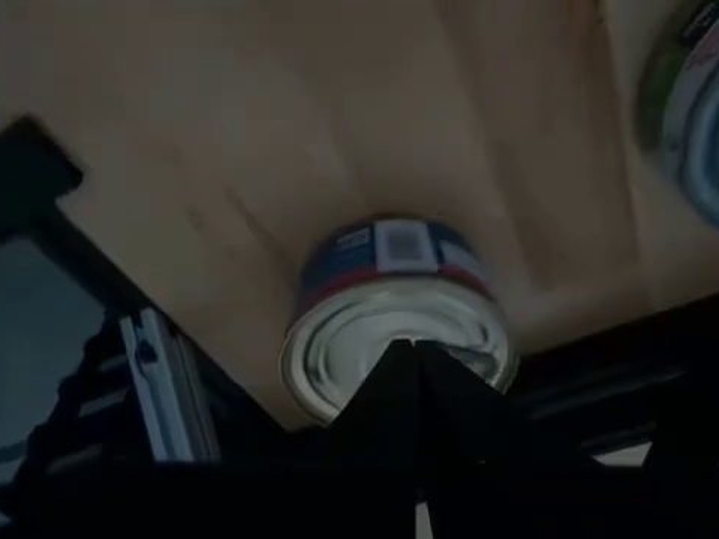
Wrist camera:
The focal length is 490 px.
more distant: the spot at pixel <222, 122> or the spot at pixel <253, 249>	The spot at pixel <253, 249>.
depth of the spot at pixel <698, 231>	18.6 cm.
camera-to-spot at pixel <96, 241> distance	18.4 cm.
viewer distance to the spot at pixel <280, 222>	18.0 cm.
distance the spot at pixel <96, 241> to the spot at pixel <370, 364>	11.3 cm.
true distance the spot at pixel <698, 231> to the spot at pixel <222, 122>	18.2 cm.
